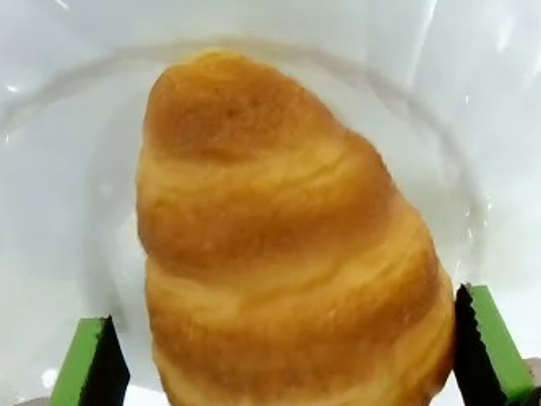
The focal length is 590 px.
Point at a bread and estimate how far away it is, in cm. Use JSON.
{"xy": [276, 259], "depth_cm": 10.1}
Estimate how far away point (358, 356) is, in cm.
10.6
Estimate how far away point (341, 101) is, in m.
0.12
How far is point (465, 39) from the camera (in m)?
0.11
